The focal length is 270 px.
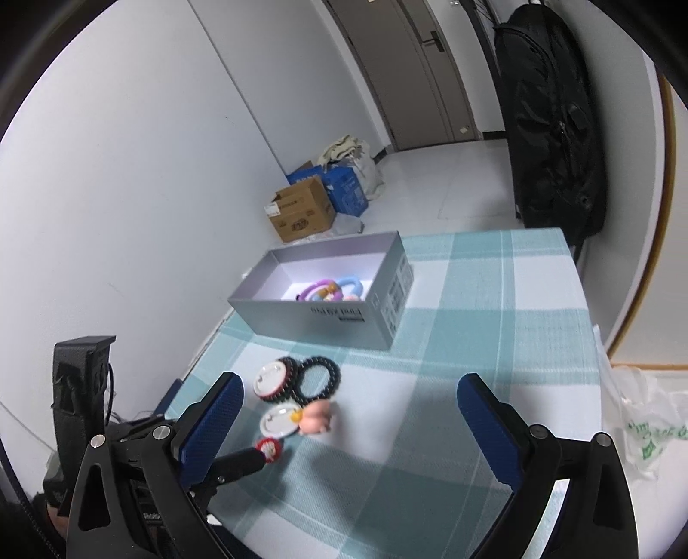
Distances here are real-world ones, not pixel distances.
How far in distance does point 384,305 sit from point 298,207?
40.41 inches

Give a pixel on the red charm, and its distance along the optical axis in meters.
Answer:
[269,447], 0.179 meters

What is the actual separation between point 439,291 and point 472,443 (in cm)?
15.3

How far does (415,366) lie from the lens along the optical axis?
20.4 centimetres

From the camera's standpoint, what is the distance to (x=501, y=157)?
56.28 inches

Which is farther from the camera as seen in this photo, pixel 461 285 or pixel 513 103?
pixel 513 103

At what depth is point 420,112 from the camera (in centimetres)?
188.2

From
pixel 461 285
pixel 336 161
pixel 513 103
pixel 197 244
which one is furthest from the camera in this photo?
pixel 336 161

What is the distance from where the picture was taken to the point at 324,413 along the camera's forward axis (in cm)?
18.5

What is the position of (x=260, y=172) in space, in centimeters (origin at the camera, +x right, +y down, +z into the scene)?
(-45.8, -63.8, 117.0)

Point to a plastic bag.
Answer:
(645,434)

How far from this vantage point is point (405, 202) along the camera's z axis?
1388mm

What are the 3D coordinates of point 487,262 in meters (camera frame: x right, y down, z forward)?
(0.144, -0.038, 0.252)

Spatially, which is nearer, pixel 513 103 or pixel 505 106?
pixel 513 103

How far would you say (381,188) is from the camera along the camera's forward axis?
5.354 feet

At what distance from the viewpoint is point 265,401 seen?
0.745ft

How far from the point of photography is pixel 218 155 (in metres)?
0.959

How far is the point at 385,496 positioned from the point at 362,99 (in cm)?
265.7

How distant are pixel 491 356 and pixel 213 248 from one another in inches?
44.13
